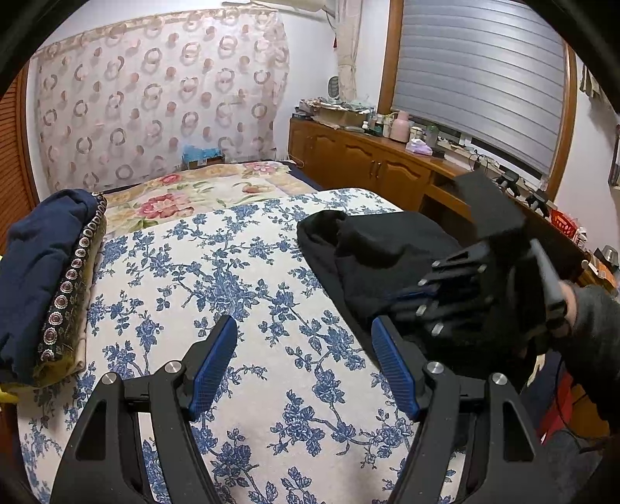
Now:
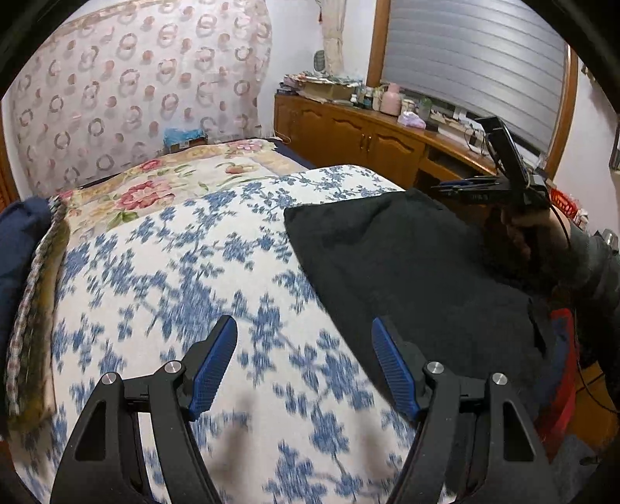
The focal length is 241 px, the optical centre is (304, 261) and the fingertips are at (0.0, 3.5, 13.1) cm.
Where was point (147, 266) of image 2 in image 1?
[183, 258]
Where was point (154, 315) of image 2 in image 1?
[190, 293]
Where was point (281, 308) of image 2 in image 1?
[295, 293]
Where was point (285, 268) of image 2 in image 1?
[299, 265]
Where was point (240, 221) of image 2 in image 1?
[262, 228]
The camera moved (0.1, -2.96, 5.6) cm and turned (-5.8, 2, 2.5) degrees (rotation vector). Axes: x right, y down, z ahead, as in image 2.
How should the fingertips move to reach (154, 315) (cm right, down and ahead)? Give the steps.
Match in image 1: (190, 293)
Lens distortion: too large to triangulate
Depth ≈ 16.9 cm
Right of the camera ≈ -12.6 cm
Down from the camera ≈ 4.6 cm
Offset = (right, down, depth) - fingertips = (-12.6, 4.6, 16.9) - (0.0, 3.5, 13.1) = (-12.6, 1.1, 3.8) cm
Would the fingertips close on that exact spot? no
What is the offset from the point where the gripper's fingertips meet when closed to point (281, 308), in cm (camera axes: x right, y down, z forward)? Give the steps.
Match in image 1: (295, 293)
Lens distortion: small
Without the rotation = (295, 293) rotated by (5.8, -2, -2.5) degrees = (288, 269)
Shift in y = 269 - 308 = -39 px
Pixels from centre = 269 - 261 = 8 px
Depth = (focal length × move down - pixels from centre × move ahead) / shift = (241 × (-2.96) - 8 × 5.6) / (-39) = (-713.36 - 44.8) / (-39) = -758.16 / (-39) = 19.4 cm
Right of the camera = (x - centre x) × depth / focal length = (281 - 304) × 19.4 / 241 = -1.9 cm
Down from the camera = (y - centre y) × depth / focal length = (308 - 261) × 19.4 / 241 = 3.8 cm
Offset = (right, down, depth) - fingertips = (-1.9, 3.8, 19.4) - (0.0, 3.5, 13.1) = (-1.9, 0.3, 6.3) cm
Would the fingertips close on that exact spot? no
